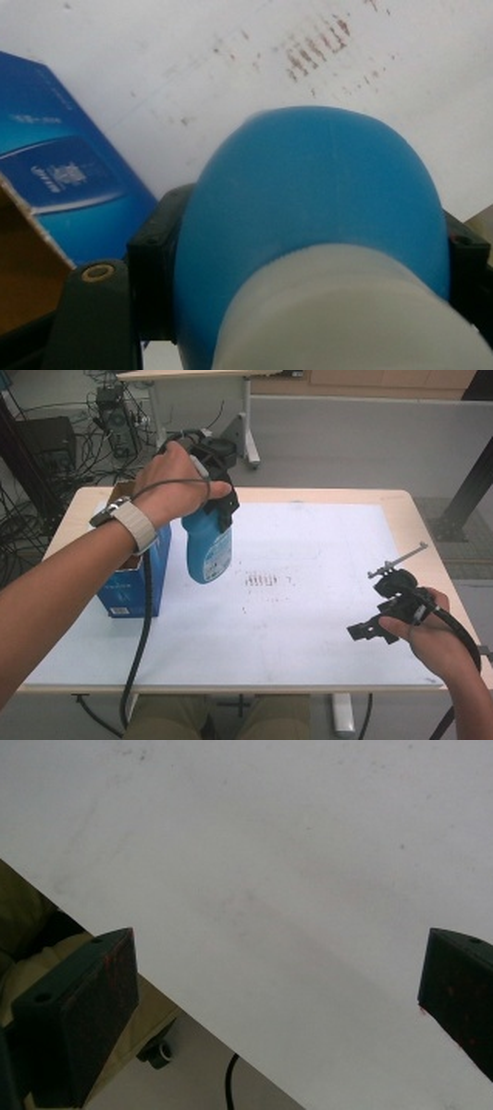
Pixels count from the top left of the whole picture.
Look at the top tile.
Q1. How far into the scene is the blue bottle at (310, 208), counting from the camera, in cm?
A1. 7.0 cm.

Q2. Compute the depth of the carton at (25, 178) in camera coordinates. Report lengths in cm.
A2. 21.4 cm.

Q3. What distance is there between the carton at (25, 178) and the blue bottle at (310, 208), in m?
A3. 0.209 m.

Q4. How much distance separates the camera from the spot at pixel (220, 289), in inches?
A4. 2.8 in.

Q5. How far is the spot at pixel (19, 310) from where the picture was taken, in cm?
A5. 26.3 cm.

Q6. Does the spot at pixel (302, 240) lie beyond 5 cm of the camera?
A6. Yes.

